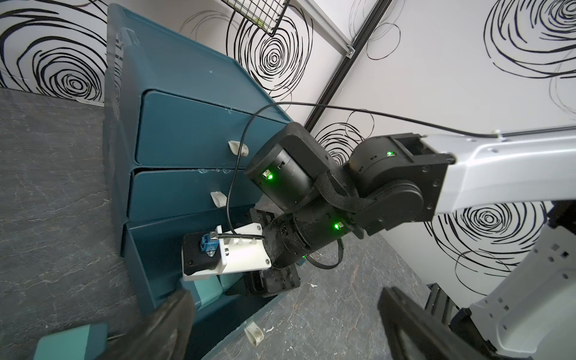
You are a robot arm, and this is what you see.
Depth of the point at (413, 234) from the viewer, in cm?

68.8 centimetres.

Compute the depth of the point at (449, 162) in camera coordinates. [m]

It's about 0.162 metres away.

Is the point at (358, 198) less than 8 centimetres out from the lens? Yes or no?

No.

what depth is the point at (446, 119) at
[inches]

That's 24.3 inches.

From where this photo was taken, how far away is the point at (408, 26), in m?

Estimated at 0.680 metres.

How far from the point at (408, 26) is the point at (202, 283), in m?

Somewhere around 0.911 metres.

